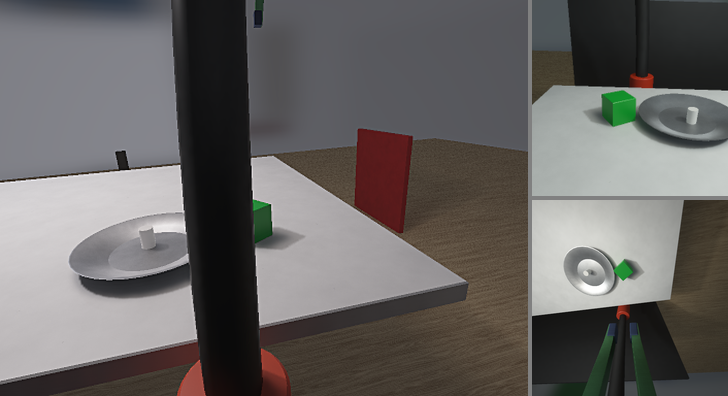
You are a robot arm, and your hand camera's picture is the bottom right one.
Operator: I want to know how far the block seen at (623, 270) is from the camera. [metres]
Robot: The camera is 0.344 m from the block seen at (623, 270).
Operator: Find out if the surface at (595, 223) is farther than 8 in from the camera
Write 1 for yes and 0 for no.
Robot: 1
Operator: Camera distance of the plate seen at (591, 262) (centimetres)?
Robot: Roughly 38.0 cm from the viewpoint.
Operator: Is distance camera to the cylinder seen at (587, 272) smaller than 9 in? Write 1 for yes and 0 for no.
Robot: 0
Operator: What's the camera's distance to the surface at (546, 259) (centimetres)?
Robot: The depth is 37.9 cm.
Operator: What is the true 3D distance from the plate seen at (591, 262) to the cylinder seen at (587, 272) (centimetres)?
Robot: ~5.2 cm
